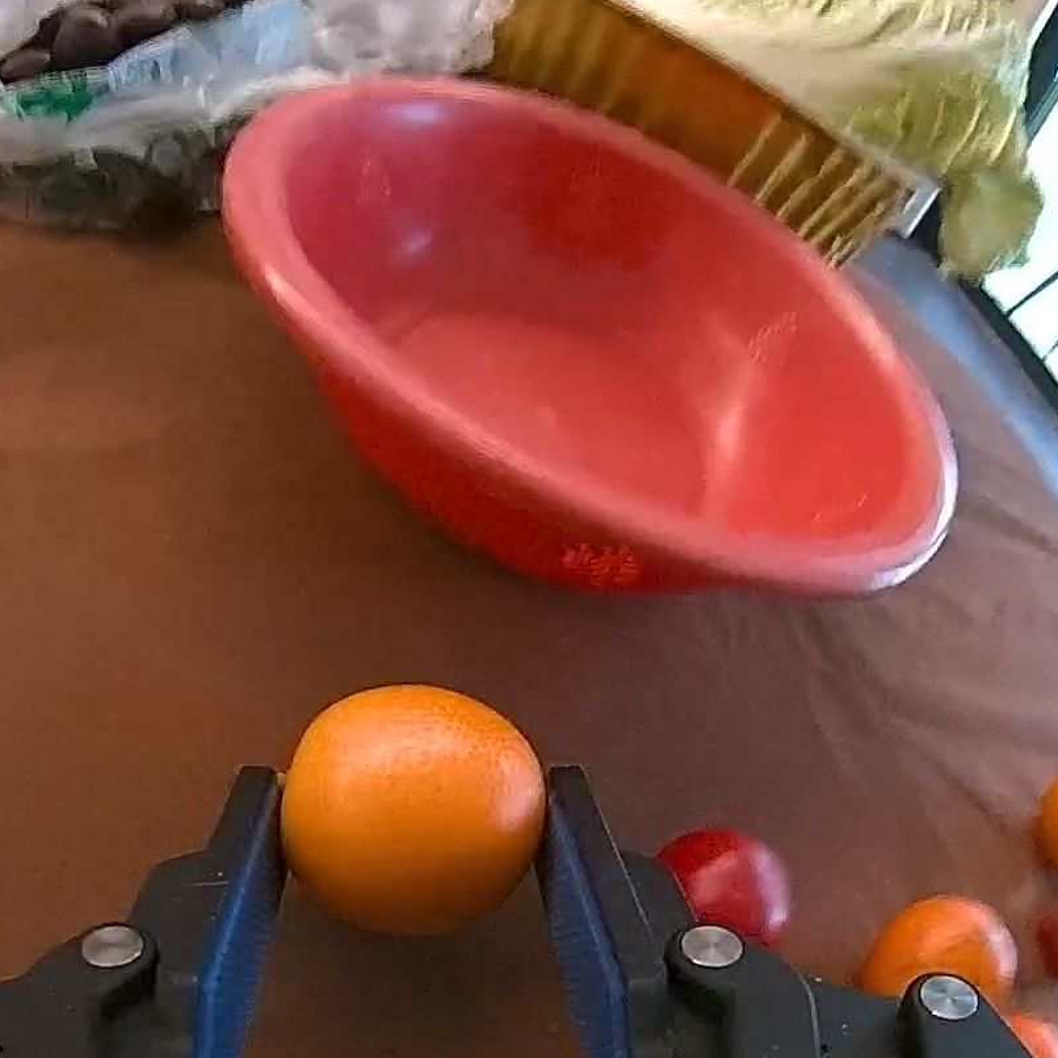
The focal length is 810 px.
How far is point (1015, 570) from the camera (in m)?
0.270
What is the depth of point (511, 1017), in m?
0.128
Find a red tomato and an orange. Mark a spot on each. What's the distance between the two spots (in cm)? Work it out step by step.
Red tomato: pixel (735, 885), depth ≈ 12.8 cm
Orange: pixel (415, 790), depth ≈ 10.4 cm
Difference across the image ≈ 6.2 cm
Depth difference = 12.8 - 10.4 = 2.4 cm
Distance = √(difference across the image² + depth difference²) = √(6.2² + 2.4²) = 6.6 cm
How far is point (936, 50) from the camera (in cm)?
21.6
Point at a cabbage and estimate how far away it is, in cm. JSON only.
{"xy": [903, 62], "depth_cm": 22.1}
